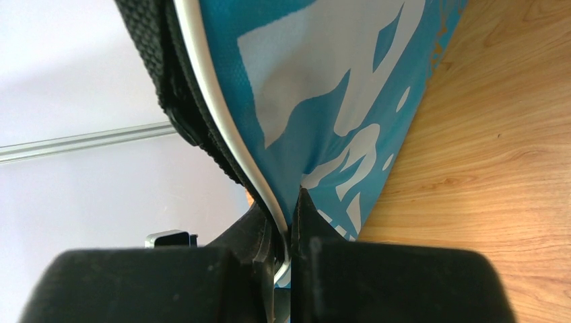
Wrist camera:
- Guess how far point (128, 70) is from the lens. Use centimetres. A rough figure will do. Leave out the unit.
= 49
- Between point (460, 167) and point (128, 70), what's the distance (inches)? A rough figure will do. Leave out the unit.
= 20
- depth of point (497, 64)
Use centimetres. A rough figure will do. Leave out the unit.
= 20
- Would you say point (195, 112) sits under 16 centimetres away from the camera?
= yes
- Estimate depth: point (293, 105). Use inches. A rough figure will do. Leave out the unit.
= 4
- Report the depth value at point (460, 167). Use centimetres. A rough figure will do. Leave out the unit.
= 23
